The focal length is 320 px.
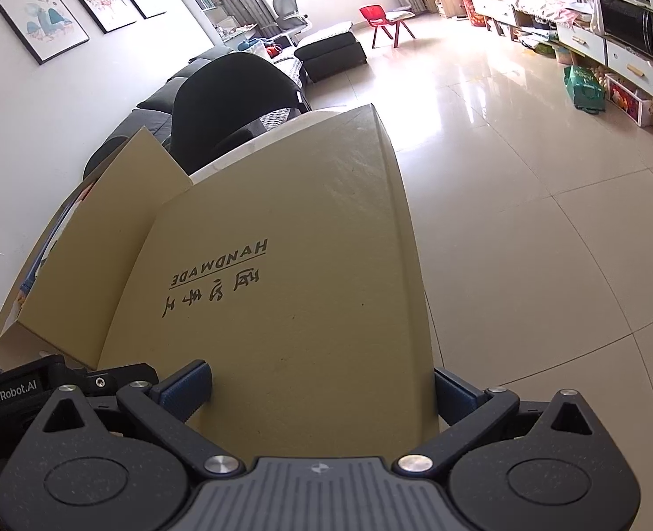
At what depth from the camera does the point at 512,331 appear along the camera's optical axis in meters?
0.805

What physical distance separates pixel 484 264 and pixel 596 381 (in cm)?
51.2

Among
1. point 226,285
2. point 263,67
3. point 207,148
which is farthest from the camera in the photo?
point 207,148

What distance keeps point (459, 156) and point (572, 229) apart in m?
0.617

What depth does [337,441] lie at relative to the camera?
0.320 feet

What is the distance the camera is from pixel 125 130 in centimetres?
134.7

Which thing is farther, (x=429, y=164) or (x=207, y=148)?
(x=429, y=164)

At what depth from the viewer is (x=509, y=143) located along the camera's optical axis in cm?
127.6

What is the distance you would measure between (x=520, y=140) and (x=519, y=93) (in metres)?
0.535

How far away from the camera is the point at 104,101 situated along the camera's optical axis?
4.485 feet

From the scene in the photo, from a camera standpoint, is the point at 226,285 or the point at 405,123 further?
the point at 405,123

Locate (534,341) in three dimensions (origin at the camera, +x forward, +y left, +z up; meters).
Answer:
(0.760, -0.570, -0.195)

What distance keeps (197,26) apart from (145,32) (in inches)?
46.11

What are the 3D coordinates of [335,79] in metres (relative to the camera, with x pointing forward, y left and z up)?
(2.583, -0.083, 1.638)

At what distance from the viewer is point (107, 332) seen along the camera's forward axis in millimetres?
244

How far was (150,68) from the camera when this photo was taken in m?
1.814

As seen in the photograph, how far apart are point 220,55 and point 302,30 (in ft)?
3.943

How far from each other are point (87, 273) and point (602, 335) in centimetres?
108.6

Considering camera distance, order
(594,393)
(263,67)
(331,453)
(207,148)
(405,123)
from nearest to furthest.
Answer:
(331,453) → (594,393) → (263,67) → (207,148) → (405,123)

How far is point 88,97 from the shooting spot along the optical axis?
1.253 metres

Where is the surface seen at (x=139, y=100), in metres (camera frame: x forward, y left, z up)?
(1.668, 1.168, 1.077)

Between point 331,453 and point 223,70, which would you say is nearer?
point 331,453

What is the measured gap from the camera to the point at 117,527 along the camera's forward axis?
31 millimetres
